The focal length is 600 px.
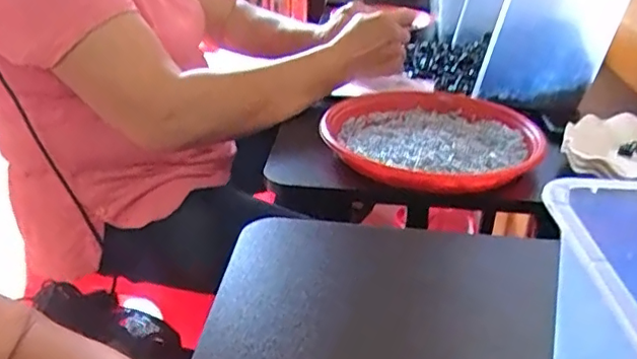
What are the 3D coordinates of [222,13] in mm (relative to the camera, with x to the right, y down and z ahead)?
(-173, -299, 1078)

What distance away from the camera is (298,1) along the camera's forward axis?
2.313 meters

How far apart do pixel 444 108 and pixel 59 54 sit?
18.38 inches

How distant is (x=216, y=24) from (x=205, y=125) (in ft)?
1.600

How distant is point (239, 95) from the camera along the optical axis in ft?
2.261

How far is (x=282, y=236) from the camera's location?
20.42 inches

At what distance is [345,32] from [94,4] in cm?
32.0

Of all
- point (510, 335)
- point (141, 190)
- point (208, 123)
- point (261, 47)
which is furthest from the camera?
point (261, 47)

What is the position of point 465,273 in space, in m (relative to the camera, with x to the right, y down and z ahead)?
(0.121, 0.077, 0.493)

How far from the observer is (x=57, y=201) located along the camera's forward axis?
839mm

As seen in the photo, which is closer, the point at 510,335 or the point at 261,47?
the point at 510,335

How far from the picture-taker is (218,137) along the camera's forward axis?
65.3 centimetres

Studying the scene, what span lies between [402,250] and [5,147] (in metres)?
0.619

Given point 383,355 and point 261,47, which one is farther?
point 261,47

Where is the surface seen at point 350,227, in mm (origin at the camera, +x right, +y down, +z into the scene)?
(28, 42, 519)

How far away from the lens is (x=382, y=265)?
1.663 feet

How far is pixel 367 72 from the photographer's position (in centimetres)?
83.0

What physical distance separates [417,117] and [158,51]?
12.51 inches

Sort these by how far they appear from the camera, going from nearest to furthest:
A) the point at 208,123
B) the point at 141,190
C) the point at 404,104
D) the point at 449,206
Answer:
the point at 449,206 → the point at 208,123 → the point at 404,104 → the point at 141,190

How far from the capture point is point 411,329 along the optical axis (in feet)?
1.650

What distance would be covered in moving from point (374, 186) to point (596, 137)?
292mm

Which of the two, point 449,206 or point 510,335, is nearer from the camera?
point 510,335

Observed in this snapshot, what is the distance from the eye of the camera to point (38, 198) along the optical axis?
0.848 meters
